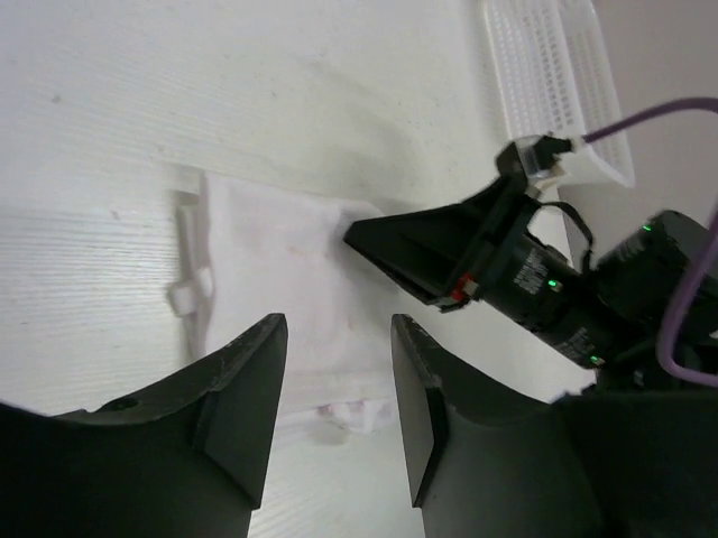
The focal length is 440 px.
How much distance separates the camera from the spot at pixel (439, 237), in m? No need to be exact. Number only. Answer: 0.30
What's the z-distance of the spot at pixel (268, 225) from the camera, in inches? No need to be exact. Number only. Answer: 12
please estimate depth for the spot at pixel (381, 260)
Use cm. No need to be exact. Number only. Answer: 31
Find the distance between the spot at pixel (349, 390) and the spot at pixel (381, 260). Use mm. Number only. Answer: 100
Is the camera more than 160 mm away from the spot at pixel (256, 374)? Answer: no
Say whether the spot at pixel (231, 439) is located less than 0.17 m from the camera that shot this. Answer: yes
